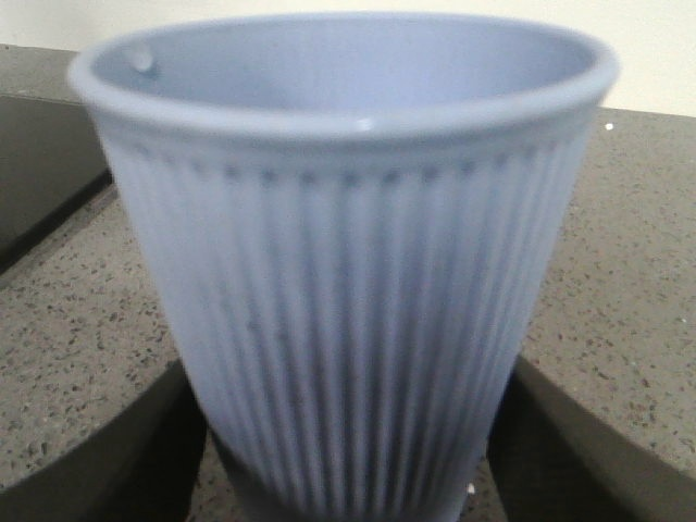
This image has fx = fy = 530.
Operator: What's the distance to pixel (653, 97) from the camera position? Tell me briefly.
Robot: I'd estimate 342mm.
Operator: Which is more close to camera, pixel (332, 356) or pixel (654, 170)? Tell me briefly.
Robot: Pixel (332, 356), it seems.
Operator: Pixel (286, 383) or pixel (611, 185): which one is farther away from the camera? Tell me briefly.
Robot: My answer is pixel (611, 185).
